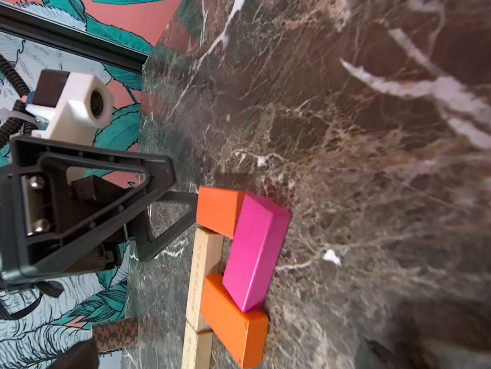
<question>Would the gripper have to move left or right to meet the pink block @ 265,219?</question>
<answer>Right</answer>
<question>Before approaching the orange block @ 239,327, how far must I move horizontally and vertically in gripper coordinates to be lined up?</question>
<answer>Right 0.8 centimetres, then down 4.6 centimetres</answer>
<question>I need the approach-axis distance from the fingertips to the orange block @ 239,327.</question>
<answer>Around 4.8 centimetres</answer>
